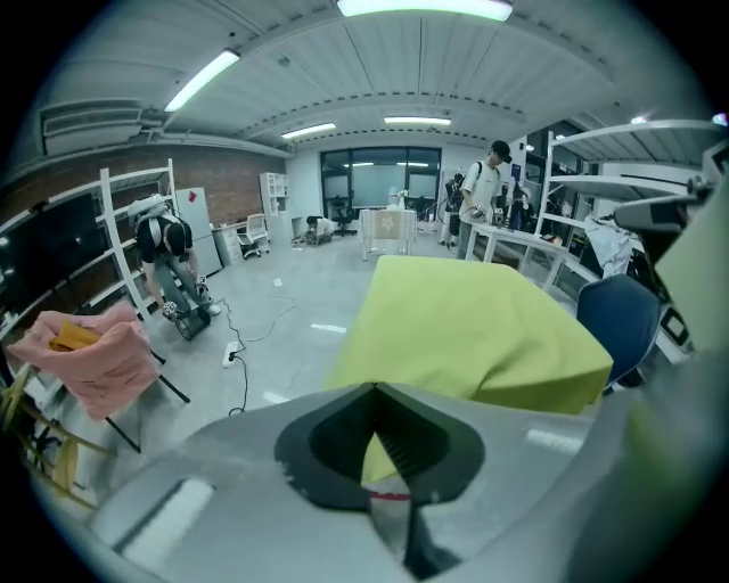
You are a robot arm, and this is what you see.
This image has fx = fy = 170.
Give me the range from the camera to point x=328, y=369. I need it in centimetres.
about 95.4 centimetres
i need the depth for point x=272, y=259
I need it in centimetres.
about 277.7 centimetres
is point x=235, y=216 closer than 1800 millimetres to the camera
no
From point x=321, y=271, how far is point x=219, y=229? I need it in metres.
about 2.198 metres
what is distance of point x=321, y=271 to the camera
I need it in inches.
about 88.2 inches
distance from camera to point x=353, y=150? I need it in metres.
about 3.612 metres
